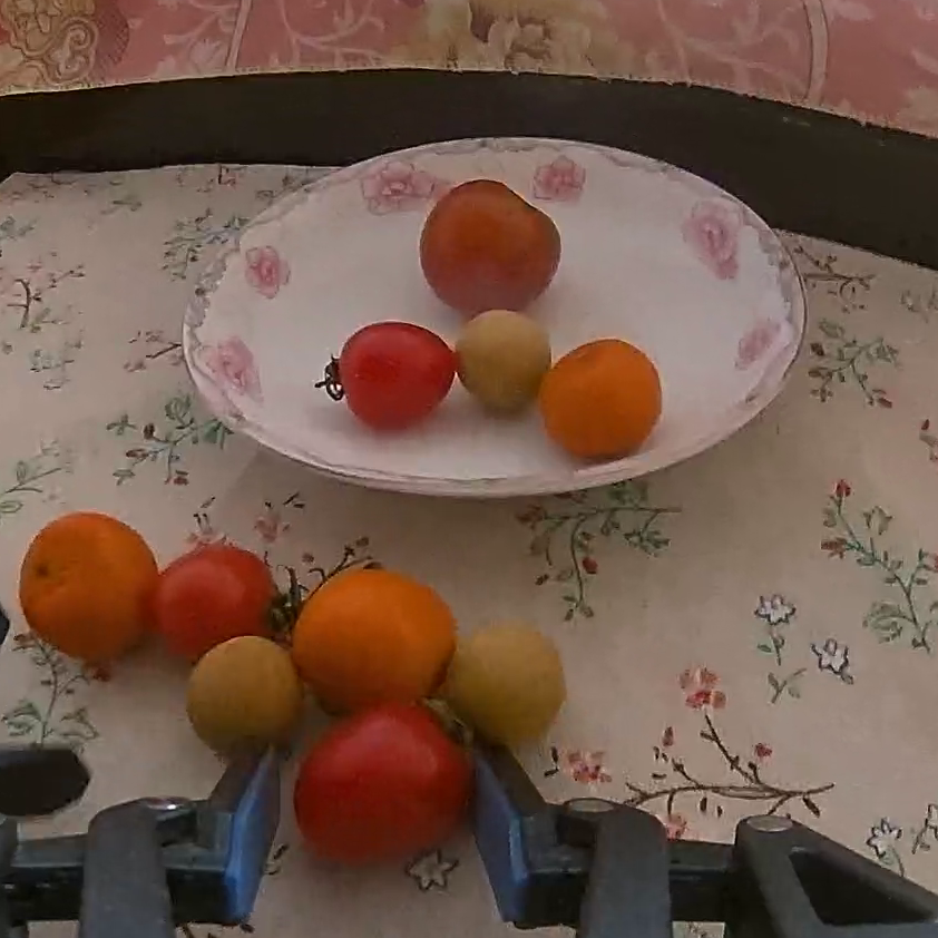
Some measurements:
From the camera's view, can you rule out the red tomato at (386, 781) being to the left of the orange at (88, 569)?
yes
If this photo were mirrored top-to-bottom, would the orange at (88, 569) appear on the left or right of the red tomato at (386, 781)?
left
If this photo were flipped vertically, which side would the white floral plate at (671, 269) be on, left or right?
right
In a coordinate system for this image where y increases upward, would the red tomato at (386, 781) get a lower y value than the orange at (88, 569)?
yes
